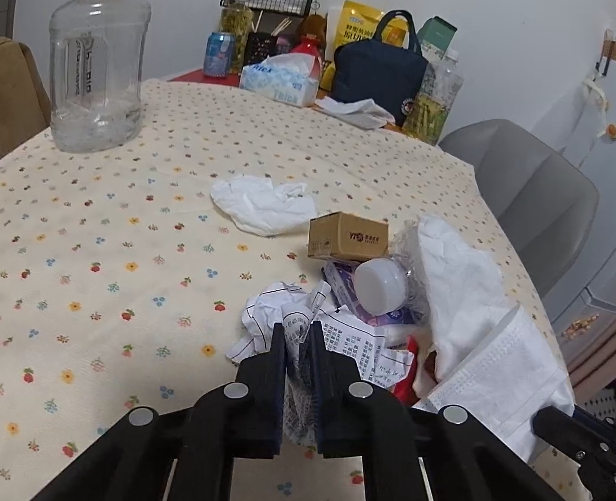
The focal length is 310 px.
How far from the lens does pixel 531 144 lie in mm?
628

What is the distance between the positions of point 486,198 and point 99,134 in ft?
2.706

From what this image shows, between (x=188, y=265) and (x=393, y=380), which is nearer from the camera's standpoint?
(x=393, y=380)

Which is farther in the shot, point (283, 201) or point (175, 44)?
point (175, 44)

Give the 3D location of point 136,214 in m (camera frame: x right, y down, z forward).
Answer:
(-0.135, -0.029, 0.216)

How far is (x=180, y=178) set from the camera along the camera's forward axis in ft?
0.877

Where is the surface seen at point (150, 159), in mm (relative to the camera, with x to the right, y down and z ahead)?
(-162, -95, 279)

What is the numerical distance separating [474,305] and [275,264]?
135 millimetres

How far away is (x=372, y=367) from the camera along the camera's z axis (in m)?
0.134

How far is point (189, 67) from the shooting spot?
884 mm

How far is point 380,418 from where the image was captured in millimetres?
66

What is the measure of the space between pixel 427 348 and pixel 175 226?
0.637 ft

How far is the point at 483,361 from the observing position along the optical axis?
133 mm

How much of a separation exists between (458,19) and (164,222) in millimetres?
1105

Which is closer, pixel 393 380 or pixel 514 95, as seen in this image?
pixel 393 380

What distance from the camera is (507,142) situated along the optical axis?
2.175 ft

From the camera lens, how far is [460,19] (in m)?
0.725

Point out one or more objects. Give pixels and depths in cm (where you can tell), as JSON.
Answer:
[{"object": "crumpled printed paper", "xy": [335, 334], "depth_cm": 13.8}, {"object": "purple packet", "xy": [345, 284], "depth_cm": 19.7}, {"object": "white-capped small bottle", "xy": [380, 284], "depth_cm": 16.3}, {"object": "small cardboard box", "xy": [347, 236], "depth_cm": 18.3}, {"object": "large clear water jug", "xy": [96, 58]}, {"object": "tissue pack", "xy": [279, 81], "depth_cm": 51.2}]
